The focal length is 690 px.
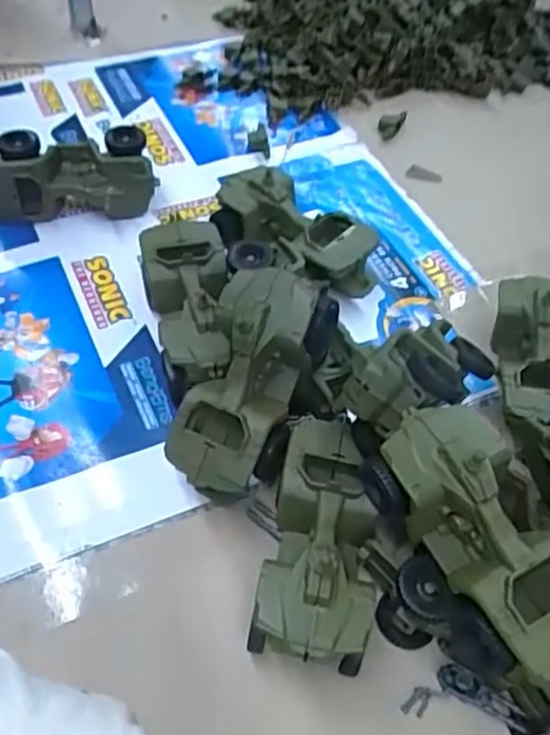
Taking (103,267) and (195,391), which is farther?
(103,267)

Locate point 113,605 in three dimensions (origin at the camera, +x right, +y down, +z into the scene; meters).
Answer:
(-0.123, 0.182, 0.520)

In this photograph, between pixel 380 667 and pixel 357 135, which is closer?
pixel 380 667

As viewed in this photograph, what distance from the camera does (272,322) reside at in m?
0.53

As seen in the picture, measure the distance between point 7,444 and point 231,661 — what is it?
0.858 ft

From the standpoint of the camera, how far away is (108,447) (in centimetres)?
59.3

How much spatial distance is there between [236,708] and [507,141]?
70.8cm

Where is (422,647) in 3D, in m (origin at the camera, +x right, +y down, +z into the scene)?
(0.108, 0.206, 0.511)

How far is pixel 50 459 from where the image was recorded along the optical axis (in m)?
0.58

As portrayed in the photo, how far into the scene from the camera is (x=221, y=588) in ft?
1.75

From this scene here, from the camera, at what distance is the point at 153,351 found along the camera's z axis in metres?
0.65

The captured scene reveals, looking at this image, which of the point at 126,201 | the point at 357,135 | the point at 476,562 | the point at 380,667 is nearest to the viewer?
the point at 476,562

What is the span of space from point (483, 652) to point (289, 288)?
283mm

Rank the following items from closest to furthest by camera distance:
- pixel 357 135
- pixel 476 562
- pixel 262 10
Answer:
pixel 476 562
pixel 357 135
pixel 262 10

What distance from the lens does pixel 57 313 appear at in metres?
0.68

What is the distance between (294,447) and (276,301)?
11.4 cm

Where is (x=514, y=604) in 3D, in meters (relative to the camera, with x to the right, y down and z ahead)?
(0.139, 0.138, 0.407)

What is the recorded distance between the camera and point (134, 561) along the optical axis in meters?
0.54

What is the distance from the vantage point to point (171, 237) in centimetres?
66.1

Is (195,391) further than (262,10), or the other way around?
(262,10)

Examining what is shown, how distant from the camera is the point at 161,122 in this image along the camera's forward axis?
34.03 inches

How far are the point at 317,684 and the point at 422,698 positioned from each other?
0.07m

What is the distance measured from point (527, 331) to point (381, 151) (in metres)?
0.34
